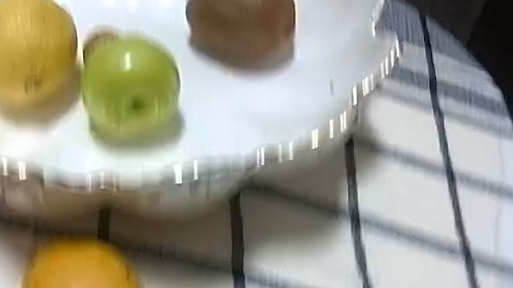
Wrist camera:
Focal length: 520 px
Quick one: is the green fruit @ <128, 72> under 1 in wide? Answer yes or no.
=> no
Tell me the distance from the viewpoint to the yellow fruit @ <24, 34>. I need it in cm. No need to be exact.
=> ~23 cm
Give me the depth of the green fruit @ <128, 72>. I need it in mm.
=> ~231 mm
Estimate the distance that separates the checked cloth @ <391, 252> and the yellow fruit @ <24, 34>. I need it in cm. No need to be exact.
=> ~20 cm
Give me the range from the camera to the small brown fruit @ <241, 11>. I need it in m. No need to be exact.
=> ~0.27 m
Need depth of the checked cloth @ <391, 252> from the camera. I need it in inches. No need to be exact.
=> ~9 in
